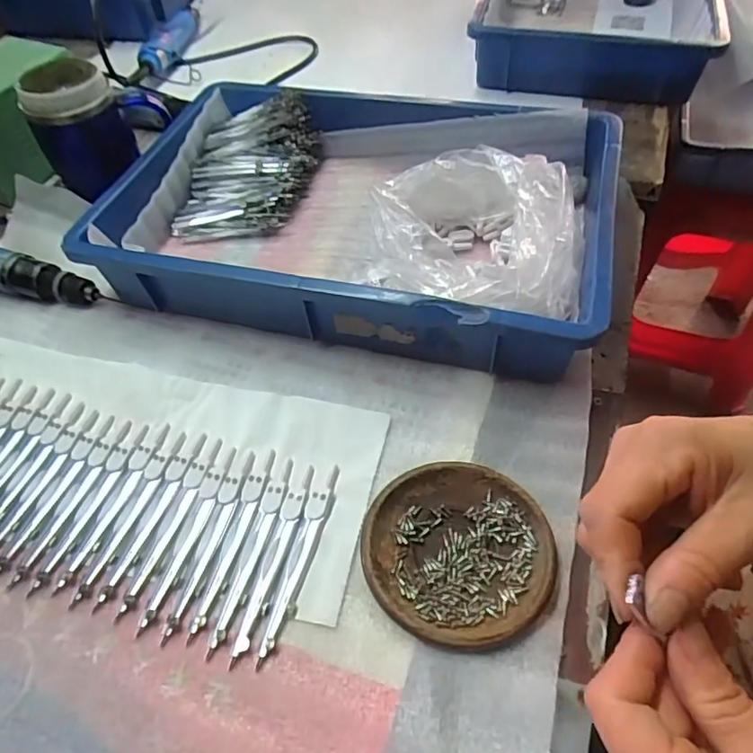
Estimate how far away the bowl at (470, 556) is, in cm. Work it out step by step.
Endpoints: (360, 556), (558, 556)
True size ≈ 12.3 cm
Size in pixels = 558 − 360 = 198 px
Focal length ≈ 550 px
Depth = focal length × true size ÷ size in pixels = 550 × 12.3 ÷ 198 = 34.2 cm
